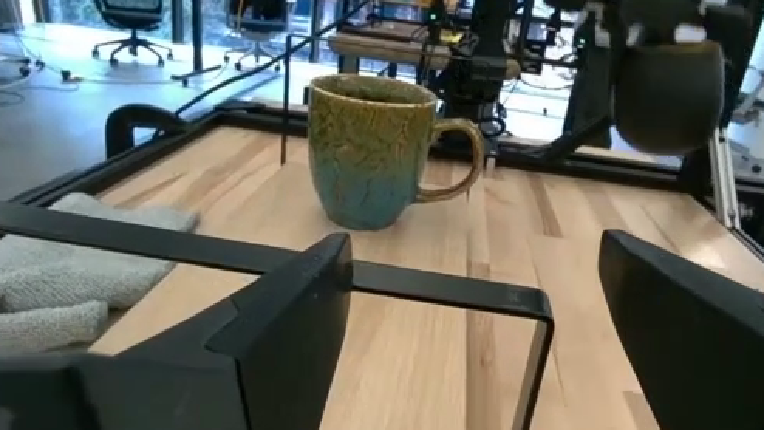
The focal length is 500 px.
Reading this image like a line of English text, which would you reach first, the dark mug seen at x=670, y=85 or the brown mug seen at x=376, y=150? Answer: the brown mug
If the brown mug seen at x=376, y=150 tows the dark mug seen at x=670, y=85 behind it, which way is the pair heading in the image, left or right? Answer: left
